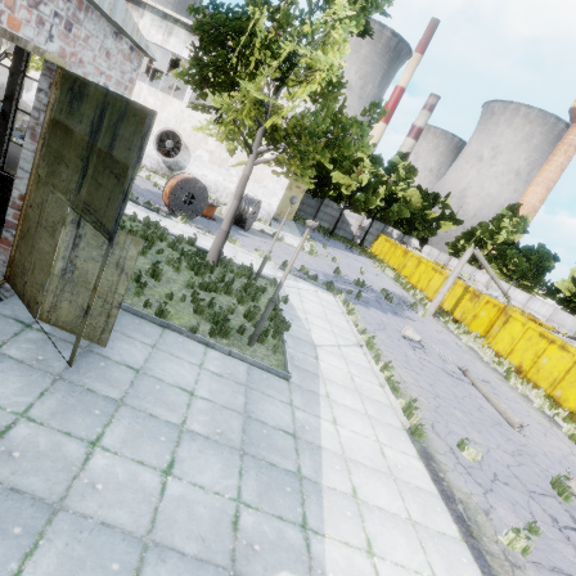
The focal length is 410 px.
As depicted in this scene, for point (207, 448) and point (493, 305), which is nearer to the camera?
point (207, 448)

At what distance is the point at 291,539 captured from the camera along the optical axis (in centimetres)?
513

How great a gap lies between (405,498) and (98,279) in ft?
20.6

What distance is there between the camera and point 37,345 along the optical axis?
20.1ft

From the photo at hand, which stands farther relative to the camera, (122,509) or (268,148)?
(268,148)

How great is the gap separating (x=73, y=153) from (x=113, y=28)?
315 centimetres

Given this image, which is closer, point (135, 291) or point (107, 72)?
point (107, 72)

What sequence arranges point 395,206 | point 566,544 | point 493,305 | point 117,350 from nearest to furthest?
point 117,350 < point 566,544 < point 493,305 < point 395,206

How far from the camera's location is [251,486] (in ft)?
18.5

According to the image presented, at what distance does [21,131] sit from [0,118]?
15744mm

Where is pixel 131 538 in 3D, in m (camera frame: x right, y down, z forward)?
(-1.65, 2.64, 4.05)

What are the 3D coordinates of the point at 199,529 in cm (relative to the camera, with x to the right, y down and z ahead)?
(-104, 282, 457)

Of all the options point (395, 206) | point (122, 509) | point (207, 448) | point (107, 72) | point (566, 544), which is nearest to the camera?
point (122, 509)

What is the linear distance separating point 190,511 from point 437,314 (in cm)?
2647

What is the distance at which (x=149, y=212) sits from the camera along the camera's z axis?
59.8 feet

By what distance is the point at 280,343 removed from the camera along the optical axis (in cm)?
1111

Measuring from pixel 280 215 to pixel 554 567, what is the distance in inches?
1341

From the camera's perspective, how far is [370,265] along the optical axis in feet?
130

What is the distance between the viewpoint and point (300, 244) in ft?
30.8

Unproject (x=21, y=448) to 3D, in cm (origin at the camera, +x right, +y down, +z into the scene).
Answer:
(-309, 185, 433)

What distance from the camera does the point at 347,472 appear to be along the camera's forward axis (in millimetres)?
7111

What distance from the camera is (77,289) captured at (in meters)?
6.37

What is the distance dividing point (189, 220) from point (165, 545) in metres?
18.1
